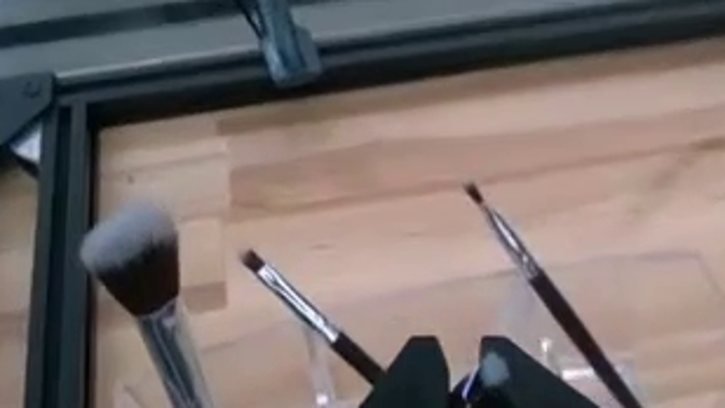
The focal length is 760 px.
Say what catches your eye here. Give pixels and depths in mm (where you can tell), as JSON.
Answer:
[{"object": "small clear container", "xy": [622, 345]}, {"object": "white tuft", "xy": [125, 230], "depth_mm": 194}]

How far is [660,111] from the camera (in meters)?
0.363

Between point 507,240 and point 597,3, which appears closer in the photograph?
point 507,240

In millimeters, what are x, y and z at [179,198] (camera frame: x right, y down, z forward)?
(-84, -2, 354)

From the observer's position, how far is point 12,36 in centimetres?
167.2

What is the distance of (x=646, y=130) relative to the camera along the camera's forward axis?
0.357 m

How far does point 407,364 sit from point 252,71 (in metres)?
0.297

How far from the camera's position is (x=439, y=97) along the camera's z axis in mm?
374

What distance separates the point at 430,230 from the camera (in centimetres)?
33.2

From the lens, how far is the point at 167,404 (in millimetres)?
301

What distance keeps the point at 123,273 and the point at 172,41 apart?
152.4 centimetres

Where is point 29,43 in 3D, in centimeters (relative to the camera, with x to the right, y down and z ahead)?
(-70.6, -34.0, 166.1)

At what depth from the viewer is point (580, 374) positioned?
0.938 feet

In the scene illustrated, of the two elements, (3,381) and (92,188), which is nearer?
(3,381)

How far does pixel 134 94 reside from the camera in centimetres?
36.9

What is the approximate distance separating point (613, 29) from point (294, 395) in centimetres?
23.9

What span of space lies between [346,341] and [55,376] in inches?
5.26

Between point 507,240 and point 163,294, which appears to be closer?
point 163,294
